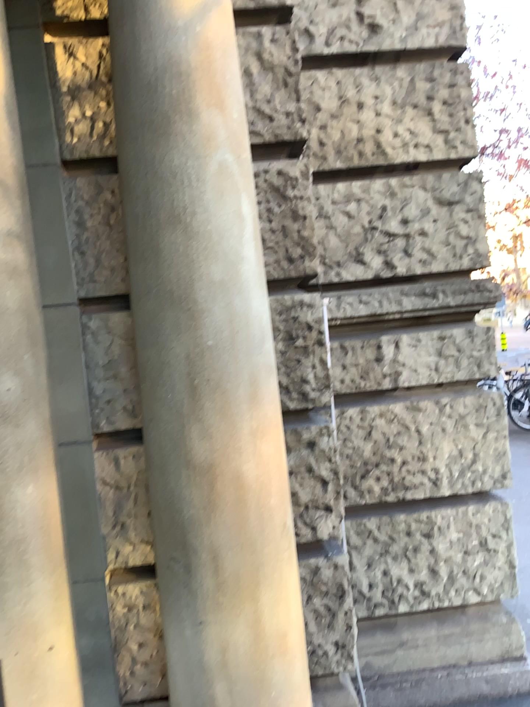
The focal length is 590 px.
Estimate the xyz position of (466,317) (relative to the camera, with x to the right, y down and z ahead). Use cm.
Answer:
(94, -13, 273)

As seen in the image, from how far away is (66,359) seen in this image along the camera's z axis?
85.3 inches

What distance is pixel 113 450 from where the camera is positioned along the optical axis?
217 cm

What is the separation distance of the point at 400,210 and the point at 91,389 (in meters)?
1.57

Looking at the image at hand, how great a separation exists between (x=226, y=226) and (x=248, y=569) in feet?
3.04

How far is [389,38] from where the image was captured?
268cm

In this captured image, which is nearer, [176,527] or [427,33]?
[176,527]

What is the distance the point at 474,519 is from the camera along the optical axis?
2699 millimetres

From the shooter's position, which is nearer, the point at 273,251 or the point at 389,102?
the point at 273,251

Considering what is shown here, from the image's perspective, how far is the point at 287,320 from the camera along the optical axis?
219cm

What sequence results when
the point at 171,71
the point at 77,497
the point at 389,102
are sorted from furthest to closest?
the point at 389,102
the point at 77,497
the point at 171,71

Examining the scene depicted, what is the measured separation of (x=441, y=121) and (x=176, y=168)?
5.28 ft

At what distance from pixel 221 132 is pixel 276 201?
65cm

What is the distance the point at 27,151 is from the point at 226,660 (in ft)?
5.78

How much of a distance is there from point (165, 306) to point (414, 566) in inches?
72.1

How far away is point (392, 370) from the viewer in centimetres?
269

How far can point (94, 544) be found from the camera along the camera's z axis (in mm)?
2174

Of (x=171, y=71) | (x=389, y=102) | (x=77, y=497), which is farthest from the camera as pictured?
(x=389, y=102)

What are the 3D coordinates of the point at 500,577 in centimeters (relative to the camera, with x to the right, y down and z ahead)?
(109, 107, 273)

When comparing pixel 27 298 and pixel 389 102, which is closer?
pixel 27 298

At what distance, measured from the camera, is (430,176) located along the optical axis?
2.70 metres

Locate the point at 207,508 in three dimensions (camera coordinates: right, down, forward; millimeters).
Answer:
(-151, 431, 1568)

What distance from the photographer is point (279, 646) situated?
5.35ft
